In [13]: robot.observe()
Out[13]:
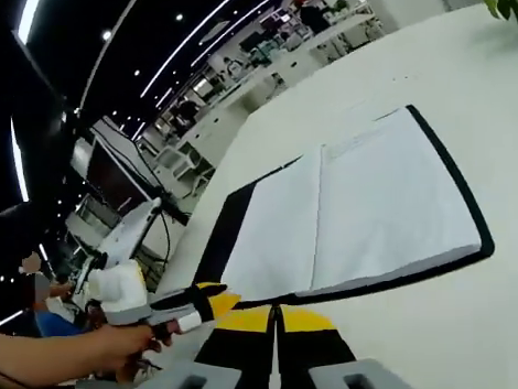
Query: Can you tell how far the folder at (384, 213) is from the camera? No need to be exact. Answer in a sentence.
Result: Measured from the camera, the folder at (384, 213) is 24 centimeters away.
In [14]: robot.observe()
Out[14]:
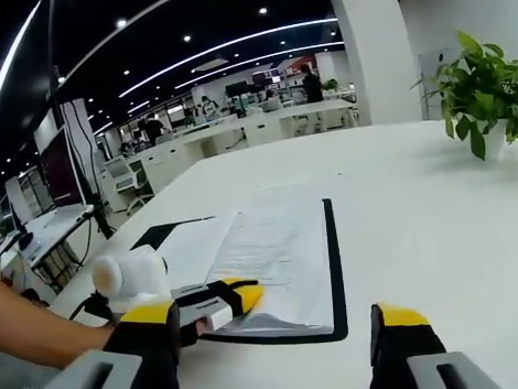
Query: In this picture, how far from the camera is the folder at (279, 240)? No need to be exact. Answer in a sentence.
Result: From the viewpoint of this photo, the folder at (279, 240) is 38 centimeters away.
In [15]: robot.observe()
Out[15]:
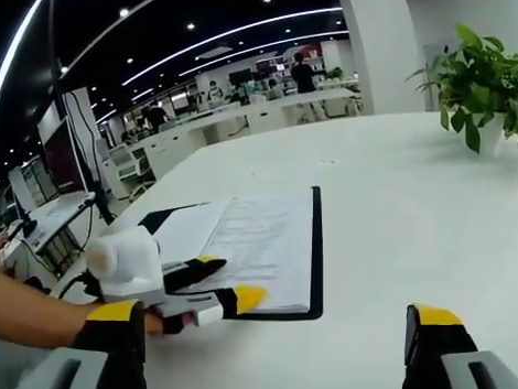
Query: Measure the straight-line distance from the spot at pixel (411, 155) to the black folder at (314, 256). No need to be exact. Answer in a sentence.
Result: From the spot at pixel (411, 155) to the black folder at (314, 256) it is 43 centimeters.
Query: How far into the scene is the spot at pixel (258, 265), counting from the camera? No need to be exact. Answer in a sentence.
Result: The estimated depth of the spot at pixel (258, 265) from the camera is 31 centimeters.
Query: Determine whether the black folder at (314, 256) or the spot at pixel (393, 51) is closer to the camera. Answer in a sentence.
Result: In the depth comparison of the black folder at (314, 256) and the spot at pixel (393, 51), the closer one is the black folder at (314, 256).
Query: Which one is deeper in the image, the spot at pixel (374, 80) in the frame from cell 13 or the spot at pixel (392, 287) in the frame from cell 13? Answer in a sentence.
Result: For the spot at pixel (392, 287) in the frame from cell 13 versus the spot at pixel (374, 80) in the frame from cell 13, the deeper object is the spot at pixel (374, 80) in the frame from cell 13.
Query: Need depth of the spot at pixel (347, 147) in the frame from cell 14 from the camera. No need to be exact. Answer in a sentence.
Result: The z-distance from the camera to the spot at pixel (347, 147) in the frame from cell 14 is 79 centimeters.
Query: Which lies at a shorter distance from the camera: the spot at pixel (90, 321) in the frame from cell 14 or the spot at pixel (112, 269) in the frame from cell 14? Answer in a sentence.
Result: From the camera's viewpoint, the closer of the spot at pixel (90, 321) in the frame from cell 14 and the spot at pixel (112, 269) in the frame from cell 14 is the spot at pixel (112, 269) in the frame from cell 14.
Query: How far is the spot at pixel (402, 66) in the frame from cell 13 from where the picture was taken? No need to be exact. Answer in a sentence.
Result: Seen from the camera, the spot at pixel (402, 66) in the frame from cell 13 lies at a depth of 46 centimeters.
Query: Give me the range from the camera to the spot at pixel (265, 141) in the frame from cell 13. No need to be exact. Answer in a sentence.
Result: The range from the camera to the spot at pixel (265, 141) in the frame from cell 13 is 73 centimeters.
